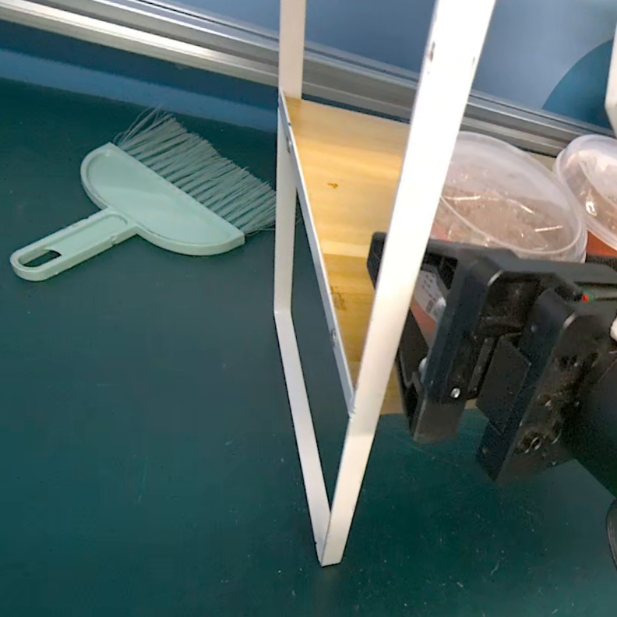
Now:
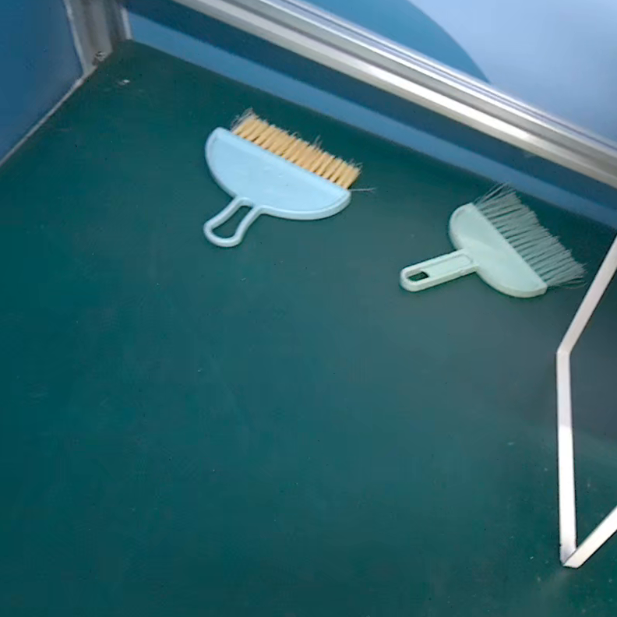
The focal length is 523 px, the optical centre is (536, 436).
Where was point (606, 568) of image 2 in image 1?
[378, 548]
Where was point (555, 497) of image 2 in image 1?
[301, 489]
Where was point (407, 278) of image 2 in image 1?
[25, 264]
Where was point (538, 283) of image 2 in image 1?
[232, 231]
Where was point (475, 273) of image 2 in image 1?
[136, 237]
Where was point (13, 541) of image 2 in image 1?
out of view
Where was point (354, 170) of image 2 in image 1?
out of view
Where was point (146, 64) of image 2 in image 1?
out of view
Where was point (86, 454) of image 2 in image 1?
out of view
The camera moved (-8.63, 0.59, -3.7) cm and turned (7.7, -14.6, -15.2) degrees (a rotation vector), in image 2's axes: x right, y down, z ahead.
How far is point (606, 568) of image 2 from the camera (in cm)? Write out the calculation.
In image 1: (378, 548)
Lens distortion: small, but non-square pixels can throw off triangulation
Estimated depth ≈ 37.9 cm
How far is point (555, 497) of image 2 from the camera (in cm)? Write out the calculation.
In image 1: (301, 489)
Lens distortion: small
Corrected for the turn = (301, 489) rotated by (-7.7, 14.6, 15.2) degrees = (430, 511)
Parallax in x = 430 − 555 = -125 px
Pixels from centre = 430 − 536 = -106 px
Depth = (focal length × move right − pixels from centre × move ahead) ÷ parallax = (523 × (-8.63) − (-106) × (-3.7)) ÷ (-125) = (-4513.49 − 392.2) ÷ (-125) = -4905.69 ÷ (-125) = 39.2 cm
